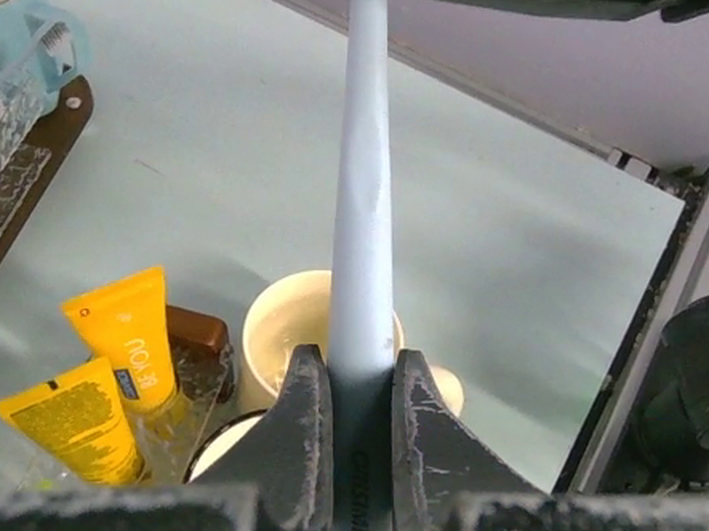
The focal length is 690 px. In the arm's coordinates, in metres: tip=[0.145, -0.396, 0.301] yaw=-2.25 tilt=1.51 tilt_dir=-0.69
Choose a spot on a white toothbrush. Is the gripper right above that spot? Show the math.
White toothbrush: at (359, 363)
Spot straight below the gripper: (373, 368)
Gap right in the image ≈ -0.006 m
Gap up in the image ≈ -0.014 m
Image right, in the arm's axes = (cos(yaw), sin(yaw)) = (cos(-2.25), sin(-2.25)) = (-0.628, -0.778)
Image up, in the arm's axes = (-sin(yaw), cos(yaw)) = (0.778, -0.628)
Move = gap right × image right + gap up × image up = -0.006 × (-0.628, -0.778) + (-0.014) × (0.778, -0.628) = (-0.007, 0.013) m
Target = tip + move = (0.145, -0.396) + (-0.007, 0.013) = (0.138, -0.383) m
Distance to move = √((-0.007)² + 0.013²) = 0.015 m
Lined up (within 0.02 m)? 0.015 < 0.02, so yes
